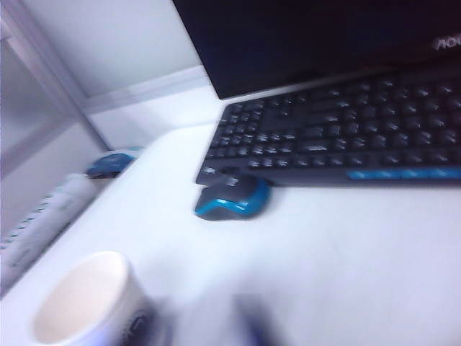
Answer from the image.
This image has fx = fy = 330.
The black keyboard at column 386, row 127 sits 32.3 cm from the camera.
The cup sits 23.2 cm from the camera.
The blue mouse sits 34.8 cm from the camera.
In image space, the end effector points at the cup after moving down.
